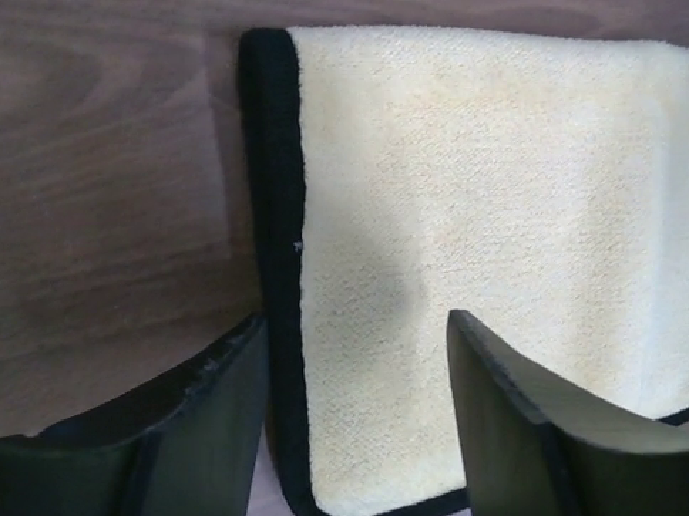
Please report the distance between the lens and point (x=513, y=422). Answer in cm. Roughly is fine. About 9 cm
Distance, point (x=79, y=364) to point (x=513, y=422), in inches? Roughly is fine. About 4 in
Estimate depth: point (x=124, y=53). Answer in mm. About 127 mm
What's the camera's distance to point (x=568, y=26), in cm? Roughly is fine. About 17 cm
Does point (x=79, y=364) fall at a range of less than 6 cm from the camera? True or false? False
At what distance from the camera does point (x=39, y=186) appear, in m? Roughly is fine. About 0.13 m
